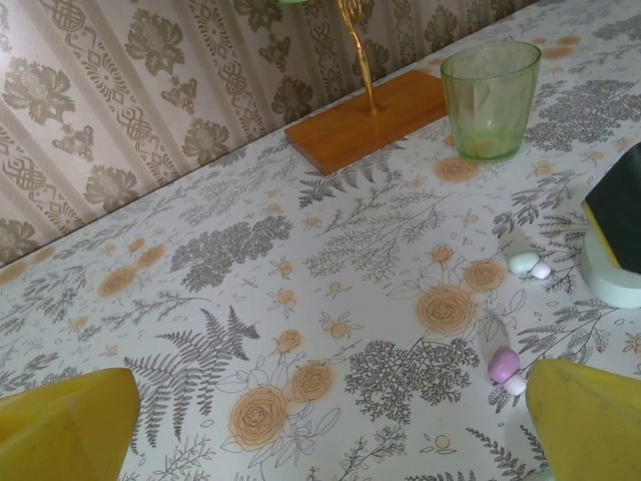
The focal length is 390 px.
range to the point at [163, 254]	16.5 inches
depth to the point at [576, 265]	10.9 inches
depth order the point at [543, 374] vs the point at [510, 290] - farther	The point at [510, 290]
